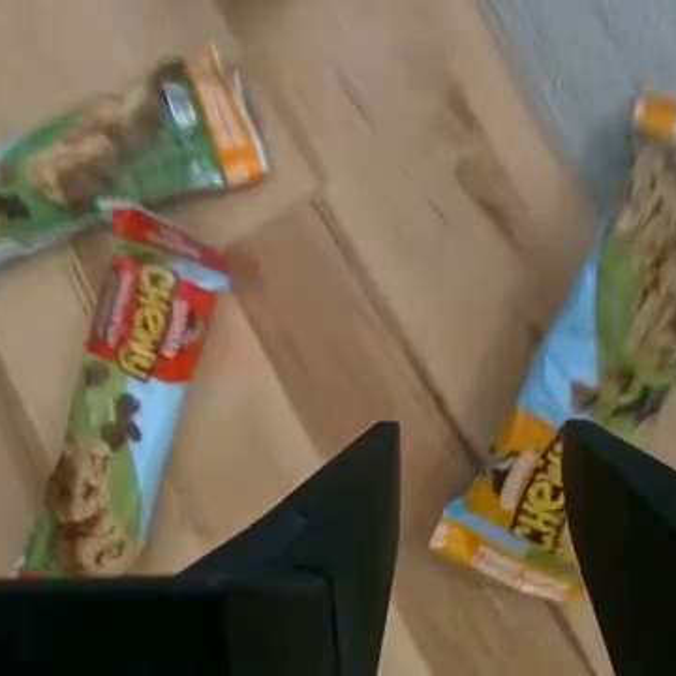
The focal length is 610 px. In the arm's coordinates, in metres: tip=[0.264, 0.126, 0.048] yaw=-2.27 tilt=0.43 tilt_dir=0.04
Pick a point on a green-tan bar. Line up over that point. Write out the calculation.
Green-tan bar: pixel (620, 357)
Going straight down, the gripper lands at: (519, 408)
Error right in the image ≈ 0.023 m
Error up in the image ≈ 0.013 m
Image right, in the arm's axes = (cos(yaw), sin(yaw)) = (cos(-2.27), sin(-2.27)) = (-0.644, -0.765)
Image up, in the arm's axes = (-sin(yaw), cos(yaw)) = (0.765, -0.644)
Move = error right × image right + error up × image up = 0.023 × (-0.644, -0.765) + 0.013 × (0.765, -0.644) = (-0.005, -0.026) m
Target = tip + move = (0.264, 0.126) + (-0.005, -0.026) = (0.259, 0.100) m
Length of the move = √((-0.005)² + (-0.026)²) = 0.026 m
Lined up already (within 0.02 m)? 0.026 ≥ 0.02, so no
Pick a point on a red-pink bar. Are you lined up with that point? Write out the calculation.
Red-pink bar: pixel (121, 406)
Going straight down, the gripper lands at: (519, 408)
Error right in the image ≈ -0.115 m
Error up in the image ≈ -0.004 m
Image right, in the arm's axes = (cos(yaw), sin(yaw)) = (cos(-2.27), sin(-2.27)) = (-0.644, -0.765)
Image up, in the arm's axes = (-sin(yaw), cos(yaw)) = (0.765, -0.644)
Move = error right × image right + error up × image up = -0.115 × (-0.644, -0.765) + (-0.004) × (0.765, -0.644) = (0.071, 0.091) m
Target = tip + move = (0.264, 0.126) + (0.071, 0.091) = (0.335, 0.217) m
Length of the move = √(0.071² + 0.091²) = 0.115 m
Lined up (within 0.02 m)? 0.115 ≥ 0.02, so no
